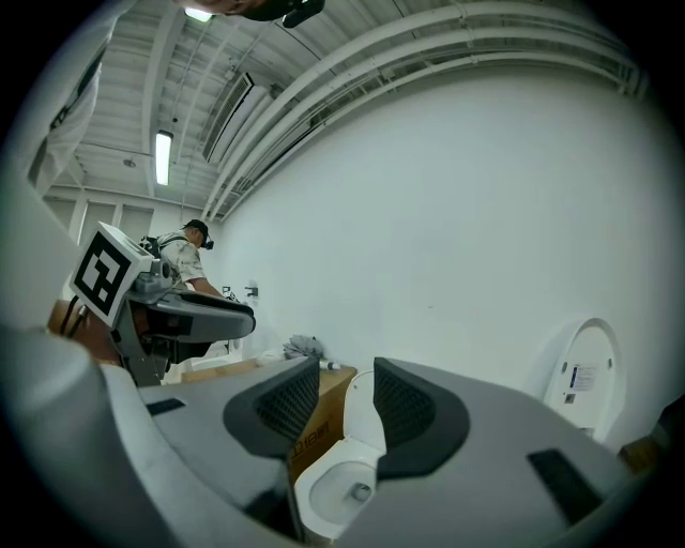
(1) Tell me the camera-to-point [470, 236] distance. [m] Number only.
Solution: 0.591
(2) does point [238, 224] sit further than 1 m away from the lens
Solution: Yes.
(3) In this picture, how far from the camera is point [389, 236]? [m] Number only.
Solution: 0.822
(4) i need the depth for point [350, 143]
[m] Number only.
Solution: 1.034
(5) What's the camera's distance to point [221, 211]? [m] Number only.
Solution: 2.827
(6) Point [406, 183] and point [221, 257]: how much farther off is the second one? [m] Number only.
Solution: 2.119
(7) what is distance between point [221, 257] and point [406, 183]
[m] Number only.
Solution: 3.611
